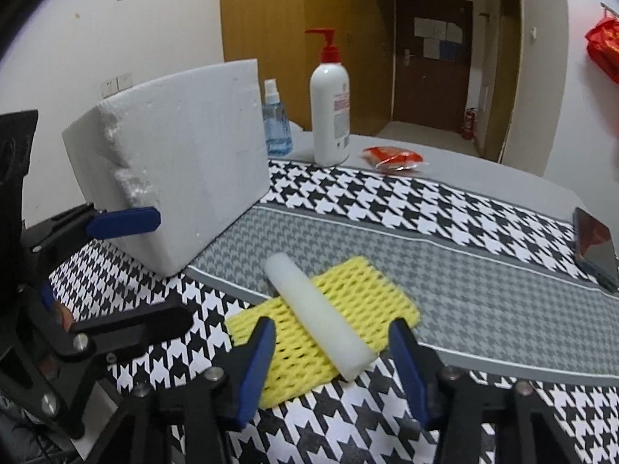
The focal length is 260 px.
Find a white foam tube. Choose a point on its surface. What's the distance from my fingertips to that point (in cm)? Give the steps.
Where the fingertips would meet: at (334, 327), depth ≈ 12.9 cm
White foam tube: at (318, 315), depth ≈ 15.2 cm
Forward = object depth - fingertip depth = 15.2 - 12.9 = 2.3 cm
Right of the fingertips ≈ -0.9 cm
Down from the fingertips ≈ -0.1 cm
Distance = √(forward² + right² + down²) = √(2.3² + (-0.9)² + (-0.1)²) = 2.5 cm
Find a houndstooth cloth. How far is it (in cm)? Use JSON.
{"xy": [417, 208], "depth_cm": 27.2}
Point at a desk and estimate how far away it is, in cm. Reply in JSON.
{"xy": [502, 174], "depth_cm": 35.3}
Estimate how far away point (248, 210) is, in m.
0.279
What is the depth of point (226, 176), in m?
0.229
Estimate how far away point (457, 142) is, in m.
2.778
